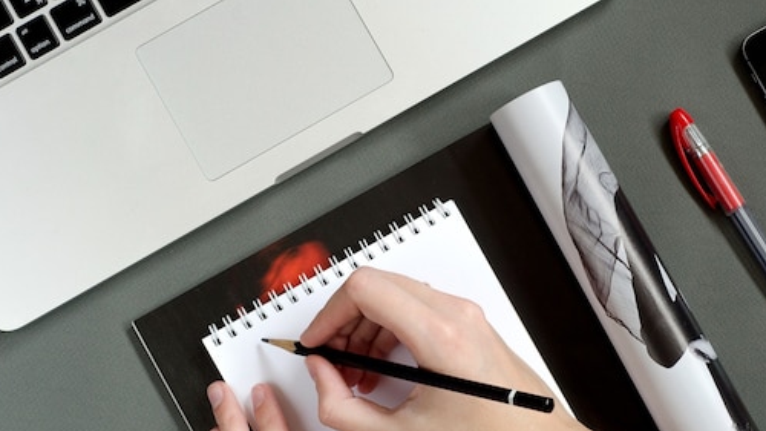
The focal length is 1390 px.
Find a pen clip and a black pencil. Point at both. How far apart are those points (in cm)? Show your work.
Pen clip: at (682, 152), depth ≈ 69.6 cm
Black pencil: at (419, 376), depth ≈ 62.8 cm
Gap across the image ≈ 17.2 cm
Depth gap = 69.6 - 62.8 = 6.8 cm
Total distance = √(gap across the image² + depth gap²) = √(17.2² + 6.8²) = 18.5 cm
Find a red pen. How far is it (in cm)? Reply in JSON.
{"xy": [745, 224], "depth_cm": 69.4}
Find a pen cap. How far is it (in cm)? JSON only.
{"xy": [702, 163], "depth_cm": 69.3}
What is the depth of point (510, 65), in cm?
70.3
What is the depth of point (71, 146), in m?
0.69
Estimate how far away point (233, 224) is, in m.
0.70
